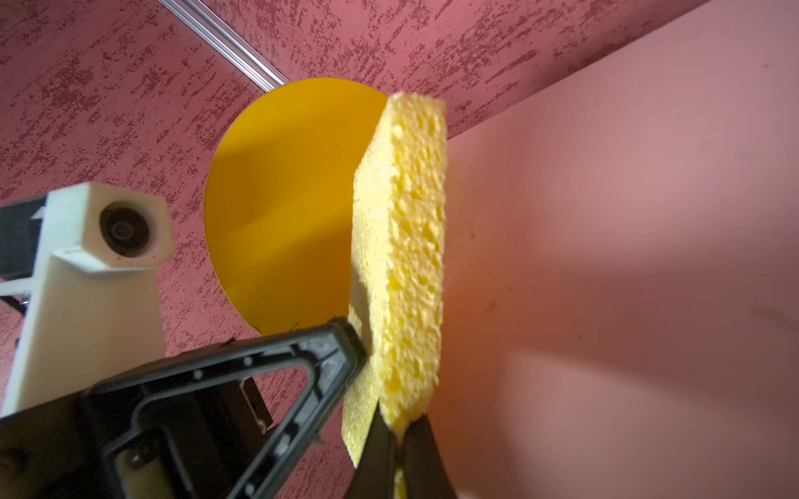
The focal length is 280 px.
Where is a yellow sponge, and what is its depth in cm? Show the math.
Position in the image: (398, 206)
Endpoints: (389, 427), (406, 94)
Span in pixels = sqrt((406 - 389)^2 + (427 - 94)^2) = 333 px
Real span: about 8.2 cm
Distance from the camera = focal length * real span / span in pixels = 280 * 8.2 / 333 = 6.9 cm
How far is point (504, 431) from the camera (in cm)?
8.8
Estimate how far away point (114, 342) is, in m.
0.109
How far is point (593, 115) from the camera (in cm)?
13.0
